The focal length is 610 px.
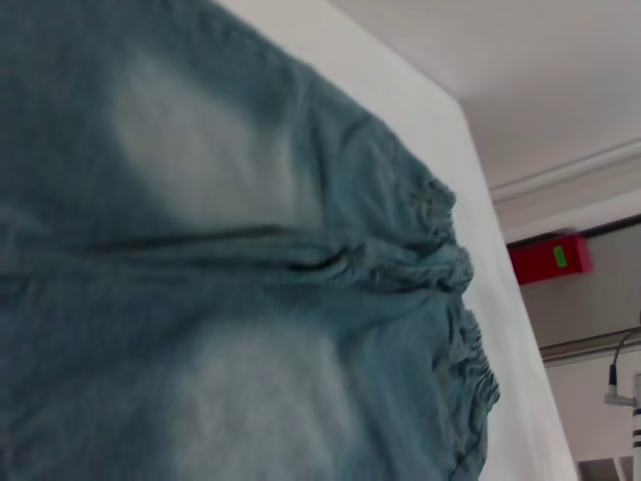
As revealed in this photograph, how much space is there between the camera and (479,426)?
543 millimetres

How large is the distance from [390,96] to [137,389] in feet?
1.52

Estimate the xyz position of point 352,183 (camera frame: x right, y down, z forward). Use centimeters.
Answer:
(3.0, -4.7, 48.2)

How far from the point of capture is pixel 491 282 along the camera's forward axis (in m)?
0.73

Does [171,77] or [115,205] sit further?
[171,77]

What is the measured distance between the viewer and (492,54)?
2.493 feet

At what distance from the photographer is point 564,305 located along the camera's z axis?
6.020ft

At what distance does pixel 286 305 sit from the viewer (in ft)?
1.17

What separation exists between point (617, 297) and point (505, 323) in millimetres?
1220

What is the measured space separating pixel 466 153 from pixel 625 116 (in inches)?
16.94

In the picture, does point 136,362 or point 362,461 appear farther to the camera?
point 362,461

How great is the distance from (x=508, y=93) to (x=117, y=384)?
77.3 centimetres

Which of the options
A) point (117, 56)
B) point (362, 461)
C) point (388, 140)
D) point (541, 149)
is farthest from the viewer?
point (541, 149)

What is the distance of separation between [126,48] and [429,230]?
0.34 m

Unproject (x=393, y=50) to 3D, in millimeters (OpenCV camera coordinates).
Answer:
(89, -217, 692)

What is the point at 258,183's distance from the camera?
0.38m

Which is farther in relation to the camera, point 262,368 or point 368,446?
point 368,446

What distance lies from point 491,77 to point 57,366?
727 millimetres

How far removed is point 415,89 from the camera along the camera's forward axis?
2.358ft

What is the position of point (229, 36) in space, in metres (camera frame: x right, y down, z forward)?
(-0.054, -0.132, 0.392)

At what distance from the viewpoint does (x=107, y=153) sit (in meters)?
0.28

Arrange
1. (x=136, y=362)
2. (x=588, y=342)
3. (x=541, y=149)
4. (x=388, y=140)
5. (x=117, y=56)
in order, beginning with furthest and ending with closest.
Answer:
(x=588, y=342), (x=541, y=149), (x=388, y=140), (x=117, y=56), (x=136, y=362)

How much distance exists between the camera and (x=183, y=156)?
12.69 inches
